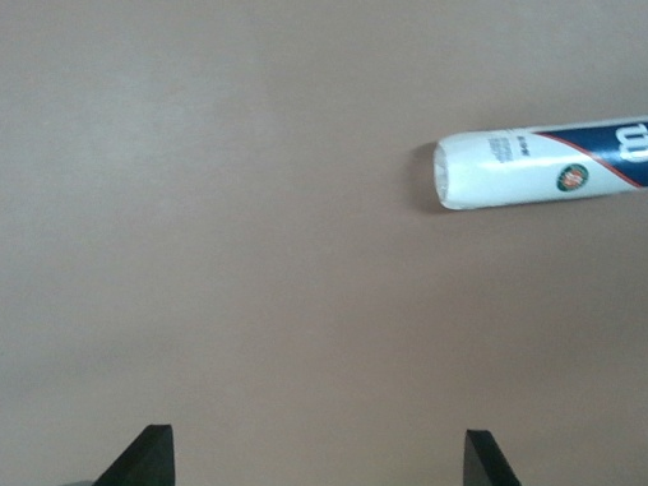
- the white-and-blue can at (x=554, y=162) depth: 45.5 centimetres
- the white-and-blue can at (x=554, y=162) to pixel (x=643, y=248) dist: 19.7 centimetres
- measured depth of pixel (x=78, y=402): 60.0 centimetres
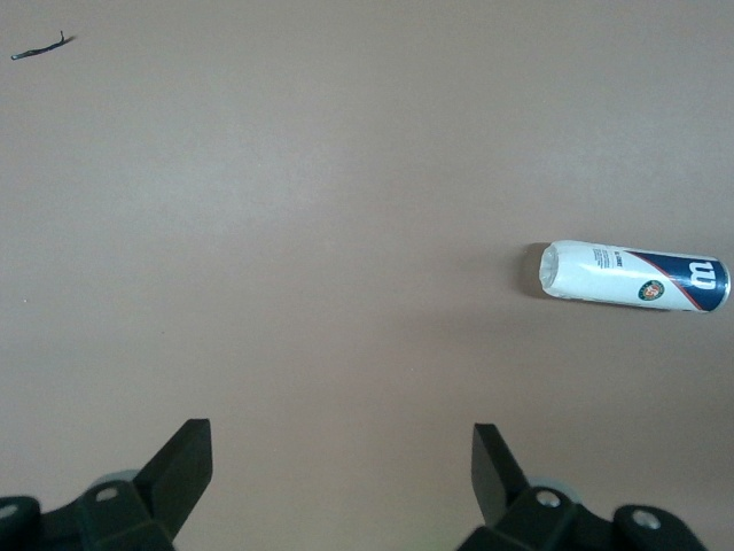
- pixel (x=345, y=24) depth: 57.2 centimetres
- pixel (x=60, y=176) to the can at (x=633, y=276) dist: 76.2 centimetres
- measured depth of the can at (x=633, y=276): 54.3 centimetres
